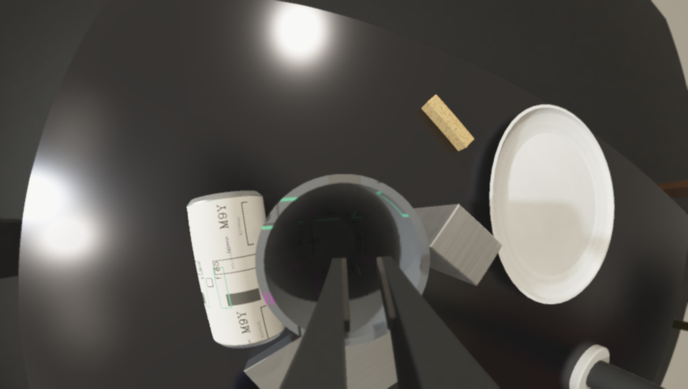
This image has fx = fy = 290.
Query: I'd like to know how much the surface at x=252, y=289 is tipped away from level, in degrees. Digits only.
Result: 33
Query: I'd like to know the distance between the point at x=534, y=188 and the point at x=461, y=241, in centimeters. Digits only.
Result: 19.8
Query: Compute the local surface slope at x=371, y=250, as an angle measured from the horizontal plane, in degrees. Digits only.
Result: 79
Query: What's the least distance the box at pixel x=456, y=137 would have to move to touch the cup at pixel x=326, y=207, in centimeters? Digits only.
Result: 12.8
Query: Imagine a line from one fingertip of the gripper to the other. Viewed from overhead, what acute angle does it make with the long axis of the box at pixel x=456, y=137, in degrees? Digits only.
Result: 49
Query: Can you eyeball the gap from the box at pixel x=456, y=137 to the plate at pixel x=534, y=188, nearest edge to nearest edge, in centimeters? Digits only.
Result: 3.0
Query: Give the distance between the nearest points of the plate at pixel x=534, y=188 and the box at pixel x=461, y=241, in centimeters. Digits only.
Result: 5.1
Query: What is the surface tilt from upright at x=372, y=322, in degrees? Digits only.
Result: 1
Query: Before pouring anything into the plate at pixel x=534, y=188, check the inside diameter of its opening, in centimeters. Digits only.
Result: 24.4
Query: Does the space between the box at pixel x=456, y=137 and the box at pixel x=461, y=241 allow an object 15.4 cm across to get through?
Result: no
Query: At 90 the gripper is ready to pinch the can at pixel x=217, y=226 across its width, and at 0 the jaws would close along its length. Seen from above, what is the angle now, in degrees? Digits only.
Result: 82
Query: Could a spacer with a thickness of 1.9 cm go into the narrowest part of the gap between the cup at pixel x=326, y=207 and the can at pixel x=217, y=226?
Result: no
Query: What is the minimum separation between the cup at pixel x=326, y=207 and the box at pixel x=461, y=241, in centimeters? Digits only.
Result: 1.2
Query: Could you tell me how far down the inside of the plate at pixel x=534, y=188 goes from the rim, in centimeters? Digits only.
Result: 1.5
